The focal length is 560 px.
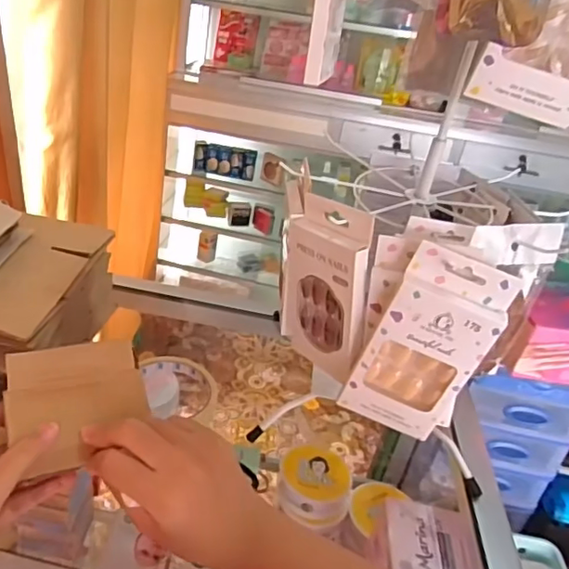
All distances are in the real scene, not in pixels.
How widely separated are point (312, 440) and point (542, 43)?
1.70m

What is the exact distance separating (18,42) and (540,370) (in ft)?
3.54

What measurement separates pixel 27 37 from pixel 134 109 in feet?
1.42

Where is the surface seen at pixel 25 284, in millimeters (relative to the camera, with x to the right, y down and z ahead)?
(-232, 0, 473)

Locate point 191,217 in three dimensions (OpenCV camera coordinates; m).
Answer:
(-0.411, -0.294, 2.386)

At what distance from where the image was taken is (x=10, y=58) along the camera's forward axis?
1065 mm

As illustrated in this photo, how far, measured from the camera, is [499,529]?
474mm

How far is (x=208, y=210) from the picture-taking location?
2.06m

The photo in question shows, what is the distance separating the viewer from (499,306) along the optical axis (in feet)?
1.25

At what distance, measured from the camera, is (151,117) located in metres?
1.56

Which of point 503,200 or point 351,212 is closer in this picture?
point 351,212

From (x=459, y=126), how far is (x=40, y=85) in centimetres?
133.7

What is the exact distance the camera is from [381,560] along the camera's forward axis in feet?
1.69

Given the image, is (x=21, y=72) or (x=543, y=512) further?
(x=21, y=72)

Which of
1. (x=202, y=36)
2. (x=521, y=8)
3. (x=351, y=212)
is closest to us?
(x=521, y=8)

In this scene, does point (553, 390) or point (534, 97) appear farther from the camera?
point (553, 390)

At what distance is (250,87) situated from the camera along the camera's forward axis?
184.1 cm

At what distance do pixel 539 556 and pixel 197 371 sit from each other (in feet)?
1.47

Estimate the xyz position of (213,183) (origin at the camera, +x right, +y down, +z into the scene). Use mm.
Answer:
(-264, -373, 2009)

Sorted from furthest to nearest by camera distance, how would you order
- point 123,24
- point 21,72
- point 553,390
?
point 123,24, point 21,72, point 553,390

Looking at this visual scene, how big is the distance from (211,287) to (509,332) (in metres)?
1.76

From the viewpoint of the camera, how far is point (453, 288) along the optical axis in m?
0.38

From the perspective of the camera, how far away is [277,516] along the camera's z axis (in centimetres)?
39.7
